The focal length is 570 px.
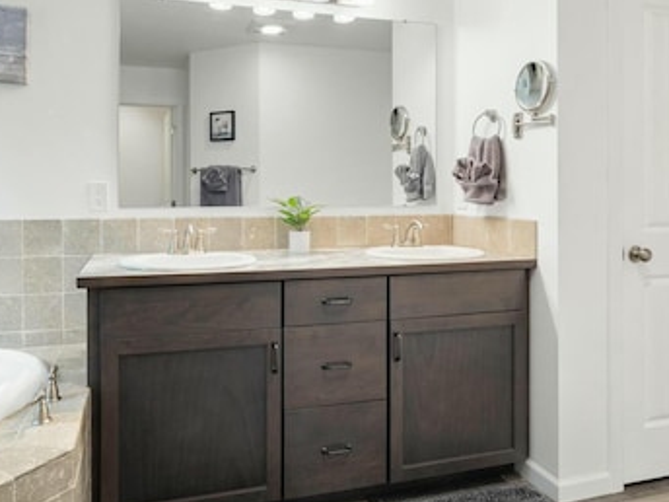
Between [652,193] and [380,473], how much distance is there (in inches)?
60.5

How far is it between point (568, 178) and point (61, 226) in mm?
1994

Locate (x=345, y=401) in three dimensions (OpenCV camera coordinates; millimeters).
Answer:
(28, 531, 2121)

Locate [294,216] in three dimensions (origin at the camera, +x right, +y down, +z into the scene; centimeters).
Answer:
(-18, -16, 250)

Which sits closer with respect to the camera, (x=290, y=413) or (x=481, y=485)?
(x=290, y=413)

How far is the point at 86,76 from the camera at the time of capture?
7.21 ft

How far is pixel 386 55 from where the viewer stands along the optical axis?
8.85ft

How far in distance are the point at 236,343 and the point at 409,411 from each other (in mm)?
718

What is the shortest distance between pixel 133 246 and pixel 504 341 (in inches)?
60.9

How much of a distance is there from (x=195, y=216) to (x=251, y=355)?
29.3 inches

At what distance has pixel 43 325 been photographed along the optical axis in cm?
221

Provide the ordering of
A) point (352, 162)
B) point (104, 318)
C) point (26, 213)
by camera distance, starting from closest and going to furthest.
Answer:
point (104, 318)
point (26, 213)
point (352, 162)

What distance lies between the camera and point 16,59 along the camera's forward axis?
6.81 ft

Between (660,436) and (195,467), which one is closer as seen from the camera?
(195,467)

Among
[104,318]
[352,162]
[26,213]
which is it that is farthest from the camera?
[352,162]

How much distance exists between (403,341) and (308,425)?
457 mm

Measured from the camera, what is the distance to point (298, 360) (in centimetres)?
205

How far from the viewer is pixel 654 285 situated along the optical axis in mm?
2437

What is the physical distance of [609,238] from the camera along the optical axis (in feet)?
7.63

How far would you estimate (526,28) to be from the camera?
2.31 meters

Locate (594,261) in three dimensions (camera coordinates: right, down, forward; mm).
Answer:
(983, 29, 2301)

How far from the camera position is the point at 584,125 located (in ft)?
7.35

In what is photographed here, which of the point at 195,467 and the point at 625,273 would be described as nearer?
the point at 195,467
